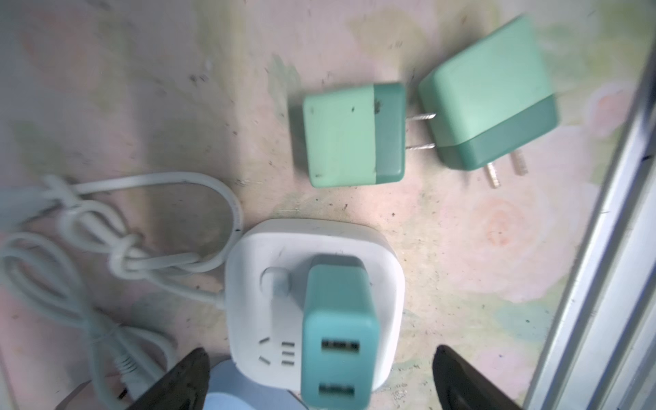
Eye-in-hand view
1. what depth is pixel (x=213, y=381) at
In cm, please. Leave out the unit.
15.8
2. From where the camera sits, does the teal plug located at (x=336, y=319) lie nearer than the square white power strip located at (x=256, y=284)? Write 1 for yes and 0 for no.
1
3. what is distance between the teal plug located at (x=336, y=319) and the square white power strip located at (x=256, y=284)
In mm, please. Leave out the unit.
61
